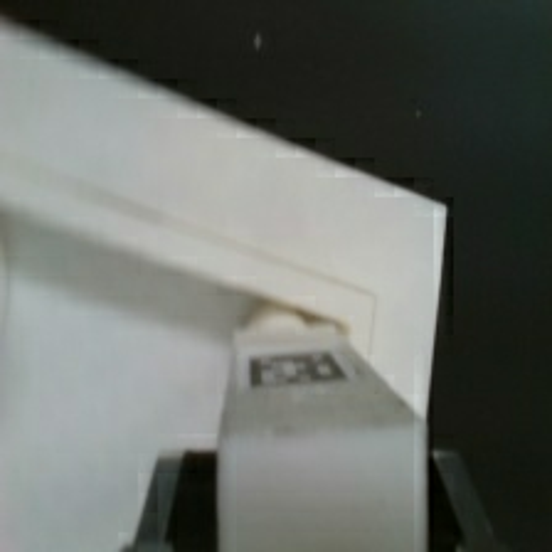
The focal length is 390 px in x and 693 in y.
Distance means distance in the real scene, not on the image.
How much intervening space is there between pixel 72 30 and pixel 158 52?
3.0 centimetres

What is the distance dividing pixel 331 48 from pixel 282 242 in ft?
0.178

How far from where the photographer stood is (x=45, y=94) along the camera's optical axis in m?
0.114

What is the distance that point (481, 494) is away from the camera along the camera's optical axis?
6.26 inches

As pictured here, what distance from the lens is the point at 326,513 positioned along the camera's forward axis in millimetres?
62

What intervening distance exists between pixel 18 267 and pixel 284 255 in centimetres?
9.6

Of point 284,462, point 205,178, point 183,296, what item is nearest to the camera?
point 284,462

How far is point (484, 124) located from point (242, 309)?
103mm

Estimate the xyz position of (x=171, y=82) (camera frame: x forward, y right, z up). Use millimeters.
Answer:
(143, -40, 39)

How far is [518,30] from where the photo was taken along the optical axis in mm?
154

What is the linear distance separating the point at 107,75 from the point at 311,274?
6.9 cm

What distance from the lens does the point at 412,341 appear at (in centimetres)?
12.5

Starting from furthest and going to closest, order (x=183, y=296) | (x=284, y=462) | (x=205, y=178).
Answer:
(x=183, y=296)
(x=205, y=178)
(x=284, y=462)

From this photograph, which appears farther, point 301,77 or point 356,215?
point 301,77

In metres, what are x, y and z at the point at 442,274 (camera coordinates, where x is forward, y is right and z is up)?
(0.155, 0.064, -0.001)

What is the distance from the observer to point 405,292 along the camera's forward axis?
12.5 centimetres

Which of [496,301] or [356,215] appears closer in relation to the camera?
[356,215]

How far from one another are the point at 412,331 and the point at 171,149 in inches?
3.23

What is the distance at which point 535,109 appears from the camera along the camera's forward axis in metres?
0.156

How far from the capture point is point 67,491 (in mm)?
143

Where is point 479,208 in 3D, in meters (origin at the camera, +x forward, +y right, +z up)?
(0.155, 0.079, 0.014)

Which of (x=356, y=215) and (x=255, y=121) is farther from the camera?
(x=255, y=121)

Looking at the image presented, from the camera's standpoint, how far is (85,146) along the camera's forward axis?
115mm
